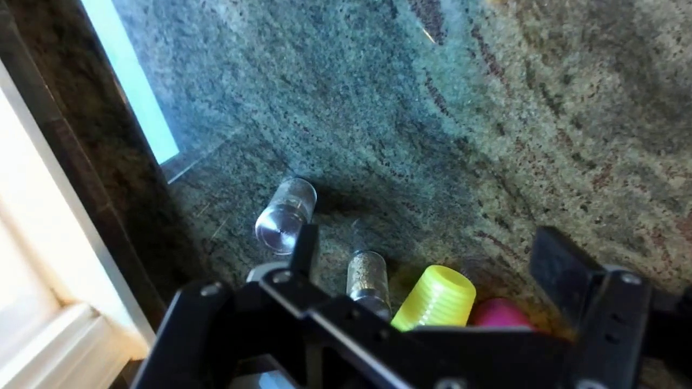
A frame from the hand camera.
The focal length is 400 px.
Operator: In this image, is point (335,341) over 6 centimetres away from the camera? Answer yes or no.
Robot: Yes
Operator: Checking: how far is point (177,187) from my camera right now? Report lengths in centimetres. Use a full sentence.
Robot: The range from the camera to point (177,187) is 42.7 centimetres.
Operator: In three-dimensional space, how far apart are point (335,341) and point (177,187)? Report lengths in centimetres. Use a full sentence.
Robot: The distance of point (335,341) from point (177,187) is about 38.9 centimetres.
Operator: Tell me how far into the scene point (553,96) sits, measured from the camera. Report lengths in centimetres. Use a full sentence.
Robot: In this image, the depth of point (553,96) is roughly 38.2 centimetres.
